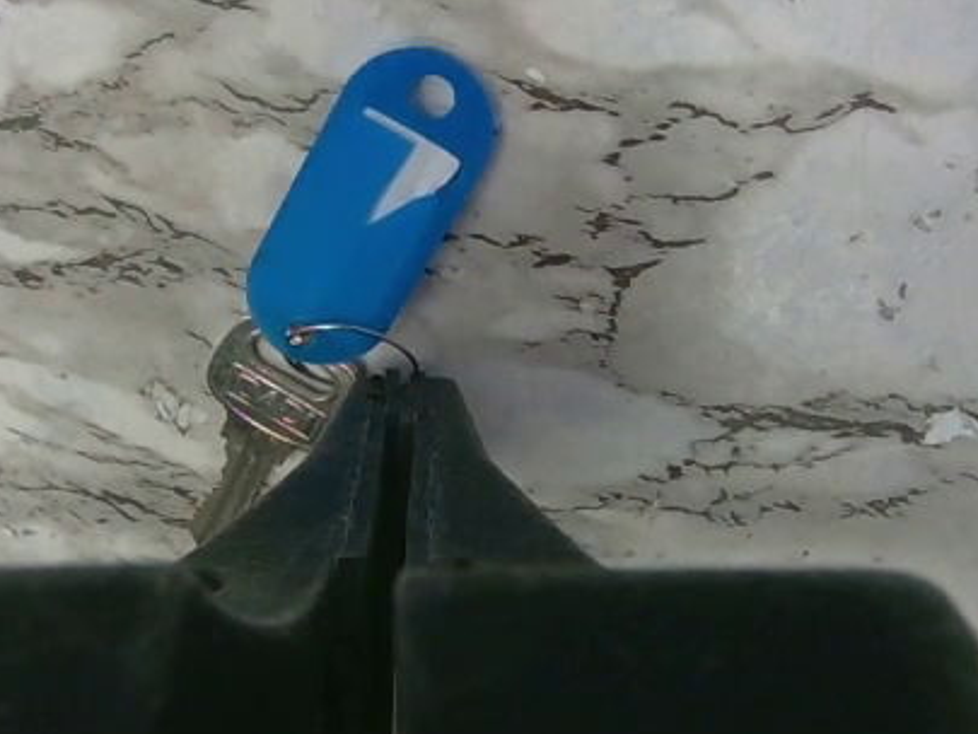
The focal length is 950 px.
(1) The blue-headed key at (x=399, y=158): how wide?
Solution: 22 mm.
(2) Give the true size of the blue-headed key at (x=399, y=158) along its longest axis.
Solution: 50 mm.
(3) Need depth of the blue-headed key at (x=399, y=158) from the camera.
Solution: 131 mm.
